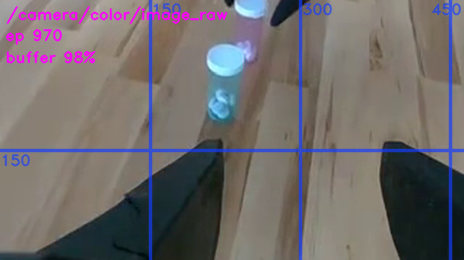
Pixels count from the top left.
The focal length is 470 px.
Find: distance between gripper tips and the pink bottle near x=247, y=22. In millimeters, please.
282 mm

